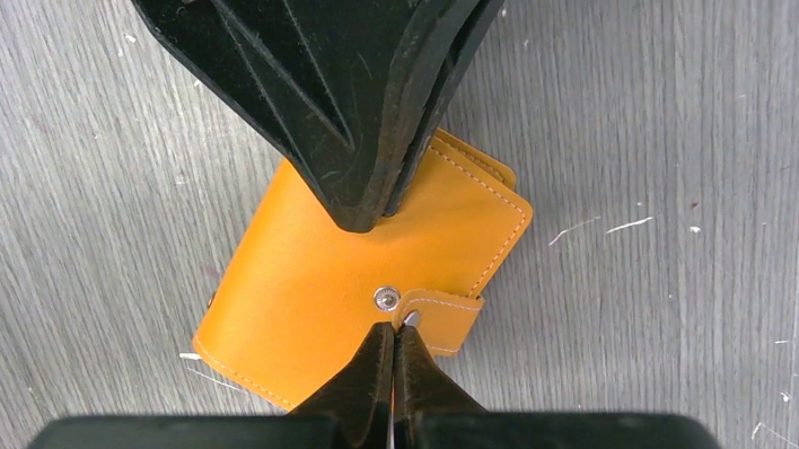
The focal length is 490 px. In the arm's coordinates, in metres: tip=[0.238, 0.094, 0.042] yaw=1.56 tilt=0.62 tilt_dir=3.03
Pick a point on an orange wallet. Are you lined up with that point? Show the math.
Orange wallet: at (318, 281)
Where the gripper would land if lowered straight down: (386, 301)
Gap right in the picture ≈ -0.022 m
Gap up in the picture ≈ 0.014 m
Picture right, in the arm's axes = (cos(yaw), sin(yaw)) = (cos(1.56), sin(1.56)) = (0.011, 1.000)
Picture up, in the arm's axes = (-sin(yaw), cos(yaw)) = (-1.000, 0.011)
Move = gap right * picture right + gap up * picture up = -0.022 * (0.011, 1.000) + 0.014 * (-1.000, 0.011) = (-0.014, -0.022) m
New position = tip + move = (0.238, 0.094) + (-0.014, -0.022) = (0.224, 0.072) m
Length of the move = sqrt((-0.014)^2 + (-0.022)^2) = 0.026 m
Lined up (within 0.02 m)? 0.026 >= 0.02, so no
